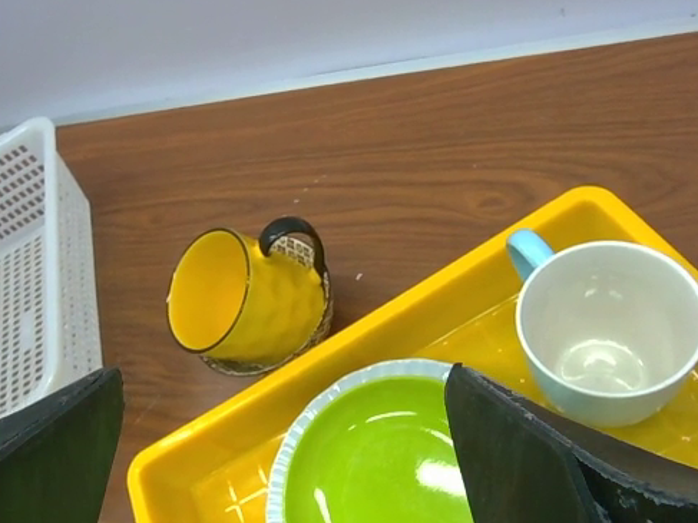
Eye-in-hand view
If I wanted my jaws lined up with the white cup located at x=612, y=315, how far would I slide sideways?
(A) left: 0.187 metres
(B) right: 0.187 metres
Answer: (B)
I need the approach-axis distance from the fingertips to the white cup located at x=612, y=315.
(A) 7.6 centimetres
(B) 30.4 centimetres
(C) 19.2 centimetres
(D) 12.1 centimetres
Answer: (D)
